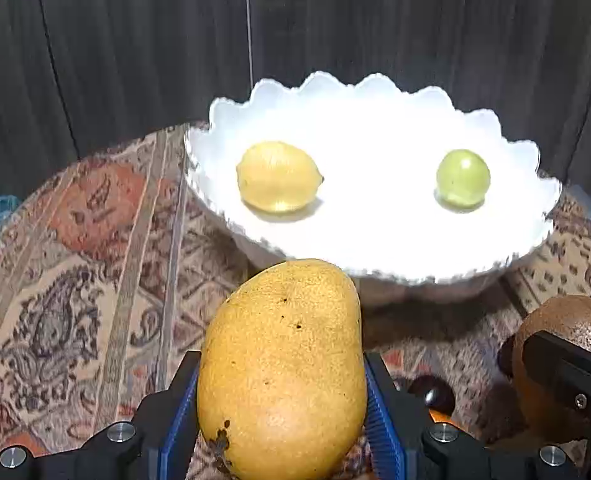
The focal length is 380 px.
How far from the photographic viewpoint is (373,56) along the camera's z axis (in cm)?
72.0

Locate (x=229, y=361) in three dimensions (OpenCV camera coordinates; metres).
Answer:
(-0.016, 0.030, 0.092)

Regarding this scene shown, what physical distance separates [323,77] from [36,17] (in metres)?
0.615

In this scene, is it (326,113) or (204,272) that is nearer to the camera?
(204,272)

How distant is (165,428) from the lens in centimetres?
7.5

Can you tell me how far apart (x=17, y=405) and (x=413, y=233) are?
304 millimetres

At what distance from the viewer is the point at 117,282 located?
0.820ft

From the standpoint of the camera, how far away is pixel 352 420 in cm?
8.6

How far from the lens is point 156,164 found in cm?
37.3

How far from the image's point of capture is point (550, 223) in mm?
199

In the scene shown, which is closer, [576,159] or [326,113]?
[326,113]

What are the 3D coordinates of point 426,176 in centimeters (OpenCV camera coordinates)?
(12.3, -6.1, 34.4)

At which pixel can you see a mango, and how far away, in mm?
[282,374], 87 mm

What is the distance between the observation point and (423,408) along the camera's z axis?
3.35 inches

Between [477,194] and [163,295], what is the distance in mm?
251

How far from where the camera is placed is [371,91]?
0.378m

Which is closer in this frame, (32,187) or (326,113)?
(326,113)

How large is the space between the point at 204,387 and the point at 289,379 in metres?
0.023
